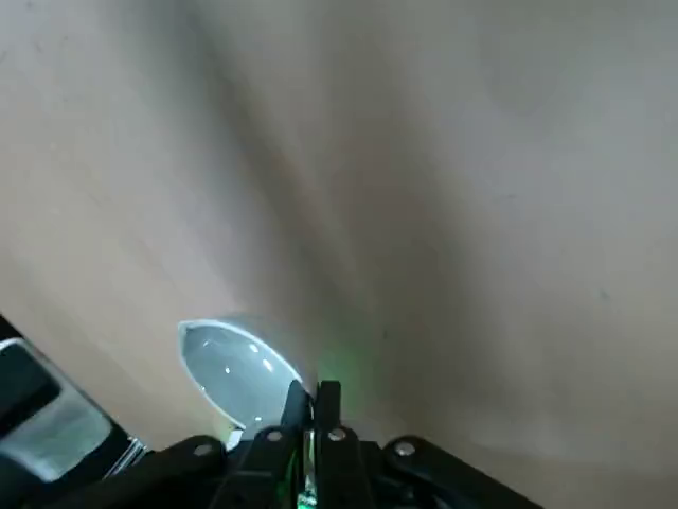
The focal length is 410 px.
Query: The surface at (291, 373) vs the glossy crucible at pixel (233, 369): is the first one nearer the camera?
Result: yes
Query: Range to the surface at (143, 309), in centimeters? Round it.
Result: 61
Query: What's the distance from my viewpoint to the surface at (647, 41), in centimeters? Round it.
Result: 20
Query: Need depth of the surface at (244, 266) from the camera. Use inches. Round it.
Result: 18
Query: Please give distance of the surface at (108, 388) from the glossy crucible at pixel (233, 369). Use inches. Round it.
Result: 37
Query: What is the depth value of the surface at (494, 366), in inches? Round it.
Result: 15
